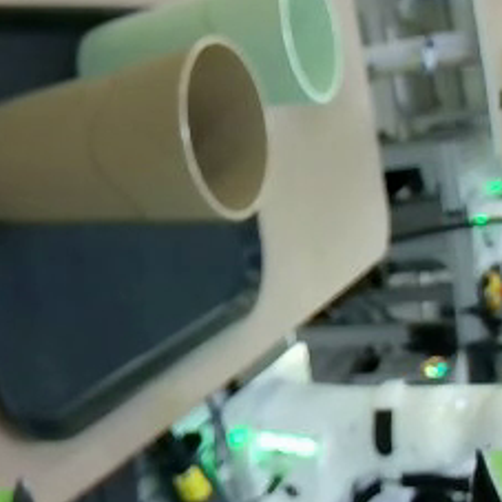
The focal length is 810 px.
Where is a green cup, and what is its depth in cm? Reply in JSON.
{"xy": [275, 16], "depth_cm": 44.6}
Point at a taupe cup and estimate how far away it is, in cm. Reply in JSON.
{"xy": [162, 138], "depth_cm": 34.8}
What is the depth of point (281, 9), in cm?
44.5
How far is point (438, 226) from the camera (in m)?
2.26
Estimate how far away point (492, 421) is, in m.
0.82
